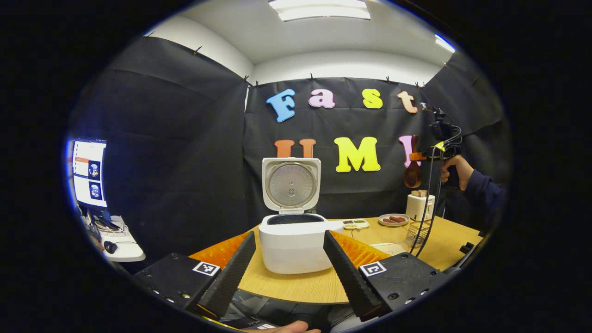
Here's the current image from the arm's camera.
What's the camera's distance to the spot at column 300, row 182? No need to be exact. 24 inches
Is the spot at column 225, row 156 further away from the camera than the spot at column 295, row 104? no
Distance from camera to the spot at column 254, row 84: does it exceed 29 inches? yes
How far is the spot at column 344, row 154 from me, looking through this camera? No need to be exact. 41 inches
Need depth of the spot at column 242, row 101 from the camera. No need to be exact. 45 inches
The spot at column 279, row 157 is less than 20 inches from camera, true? no
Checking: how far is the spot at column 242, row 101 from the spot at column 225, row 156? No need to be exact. 24 inches
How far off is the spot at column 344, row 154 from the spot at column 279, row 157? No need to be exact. 20 inches
